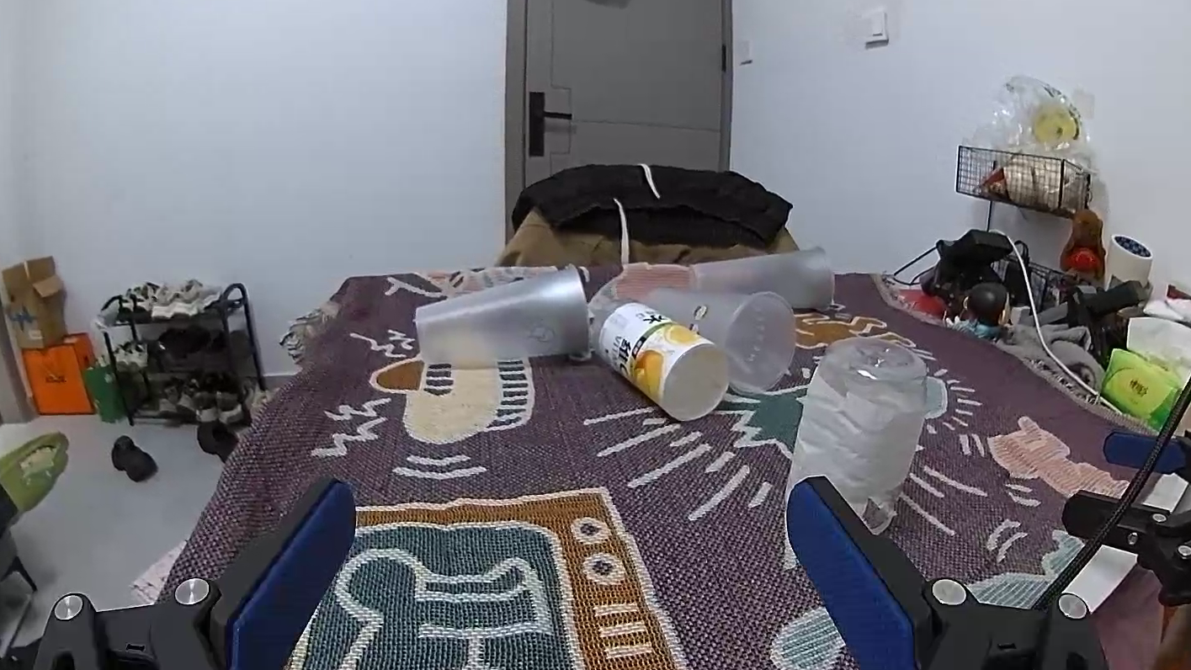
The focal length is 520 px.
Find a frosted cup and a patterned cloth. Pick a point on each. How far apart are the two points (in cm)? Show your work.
Frosted cup: pixel (528, 318), depth ≈ 45.7 cm
Patterned cloth: pixel (570, 611), depth ≈ 21.1 cm
Gap in the image plane ≈ 14.2 cm
Depth gap = 45.7 - 21.1 = 24.6 cm
Distance = √(gap in the image plane² + depth gap²) = √(14.2² + 24.6²) = 28.4 cm
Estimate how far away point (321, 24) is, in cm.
146.8
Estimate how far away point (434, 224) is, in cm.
180.9
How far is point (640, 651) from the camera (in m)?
0.190
